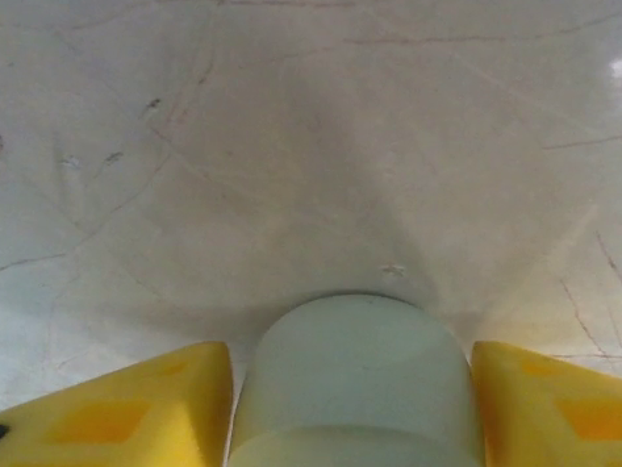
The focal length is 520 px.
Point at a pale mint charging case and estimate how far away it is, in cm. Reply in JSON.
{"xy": [357, 390], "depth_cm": 6.6}
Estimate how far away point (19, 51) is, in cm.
6.2
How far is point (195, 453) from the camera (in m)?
0.070
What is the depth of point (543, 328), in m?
0.091
